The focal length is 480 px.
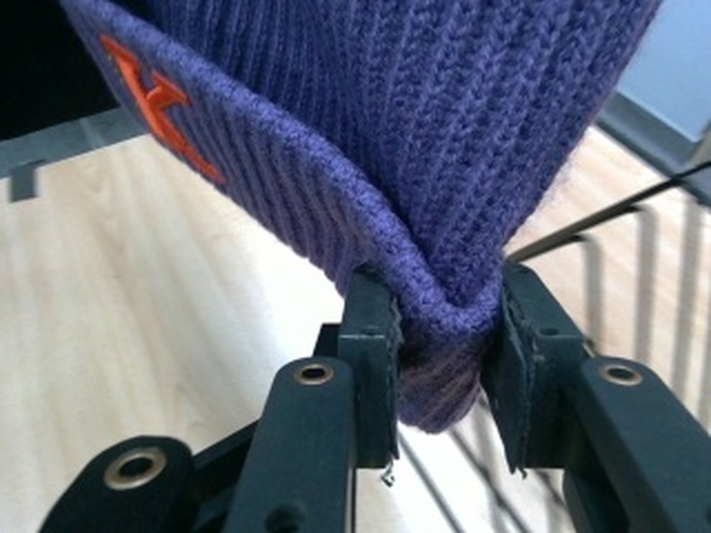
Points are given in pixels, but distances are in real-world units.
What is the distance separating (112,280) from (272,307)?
0.428 ft

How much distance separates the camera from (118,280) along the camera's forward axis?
1.300 ft

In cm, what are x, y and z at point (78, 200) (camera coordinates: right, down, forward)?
(-24.4, -5.8, 45.1)

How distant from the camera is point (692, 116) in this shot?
123.7 centimetres

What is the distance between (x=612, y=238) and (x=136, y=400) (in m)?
0.39

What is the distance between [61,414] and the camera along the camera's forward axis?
1.088 ft

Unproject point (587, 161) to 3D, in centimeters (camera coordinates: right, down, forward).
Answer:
(23.3, -10.6, 46.3)

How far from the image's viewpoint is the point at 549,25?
60 millimetres

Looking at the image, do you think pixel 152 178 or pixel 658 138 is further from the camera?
pixel 658 138

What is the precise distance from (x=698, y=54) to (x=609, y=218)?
1.11 m

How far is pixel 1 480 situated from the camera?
1.011 feet

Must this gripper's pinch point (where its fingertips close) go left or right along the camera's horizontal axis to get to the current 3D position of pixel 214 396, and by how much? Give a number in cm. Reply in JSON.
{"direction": "left", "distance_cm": 11.3}

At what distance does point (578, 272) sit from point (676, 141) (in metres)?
1.23

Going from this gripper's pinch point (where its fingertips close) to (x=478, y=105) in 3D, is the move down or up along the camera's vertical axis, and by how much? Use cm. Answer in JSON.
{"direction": "up", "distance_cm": 2.9}

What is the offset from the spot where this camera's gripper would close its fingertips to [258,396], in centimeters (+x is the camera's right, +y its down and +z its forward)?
(-8.3, 8.1, 22.1)

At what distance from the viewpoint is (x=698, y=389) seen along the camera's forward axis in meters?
0.32

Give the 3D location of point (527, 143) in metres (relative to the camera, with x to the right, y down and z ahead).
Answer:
(0.025, -0.018, 0.068)

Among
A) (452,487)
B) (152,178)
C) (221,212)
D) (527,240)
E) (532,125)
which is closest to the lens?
(532,125)

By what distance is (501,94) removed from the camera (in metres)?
0.07

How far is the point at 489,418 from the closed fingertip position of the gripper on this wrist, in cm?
23.6

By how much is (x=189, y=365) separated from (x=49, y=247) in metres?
0.17

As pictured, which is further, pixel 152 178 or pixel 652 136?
pixel 652 136

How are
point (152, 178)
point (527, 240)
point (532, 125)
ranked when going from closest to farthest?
point (532, 125), point (527, 240), point (152, 178)

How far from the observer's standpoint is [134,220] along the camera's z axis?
1.423 feet

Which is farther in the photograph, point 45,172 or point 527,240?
point 45,172

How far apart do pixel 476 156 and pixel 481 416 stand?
279 mm

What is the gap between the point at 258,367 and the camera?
0.34 metres
